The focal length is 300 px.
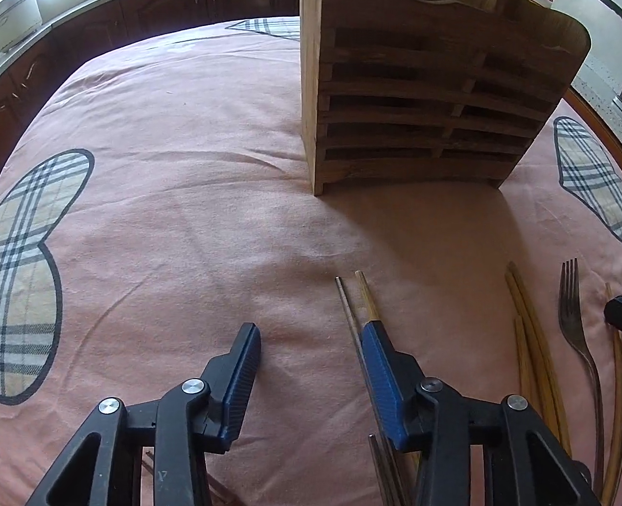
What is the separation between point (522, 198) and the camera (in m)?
0.173

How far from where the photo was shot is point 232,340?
12.0 cm

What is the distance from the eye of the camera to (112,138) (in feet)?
0.604

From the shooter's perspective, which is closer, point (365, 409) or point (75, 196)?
point (365, 409)

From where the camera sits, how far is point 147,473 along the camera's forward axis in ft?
0.281

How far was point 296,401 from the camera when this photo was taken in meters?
0.109

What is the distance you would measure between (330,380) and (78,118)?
0.317 meters

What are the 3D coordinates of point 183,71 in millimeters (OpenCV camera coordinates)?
(-126, -181, 234)

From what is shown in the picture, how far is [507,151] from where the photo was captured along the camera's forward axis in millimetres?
142

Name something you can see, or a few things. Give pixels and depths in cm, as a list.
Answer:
- counter (173,214): 14.9 cm
- wooden holder (427,84): 10.3 cm

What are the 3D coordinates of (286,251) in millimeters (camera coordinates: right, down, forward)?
(-12, -1, 142)

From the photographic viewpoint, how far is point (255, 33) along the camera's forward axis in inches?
11.16

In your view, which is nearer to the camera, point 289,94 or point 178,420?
point 178,420

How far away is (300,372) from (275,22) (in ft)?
1.329

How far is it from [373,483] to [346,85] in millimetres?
160

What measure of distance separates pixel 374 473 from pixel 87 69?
1.717 feet

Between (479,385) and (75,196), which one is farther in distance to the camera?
(75,196)

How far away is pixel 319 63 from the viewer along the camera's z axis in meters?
0.092
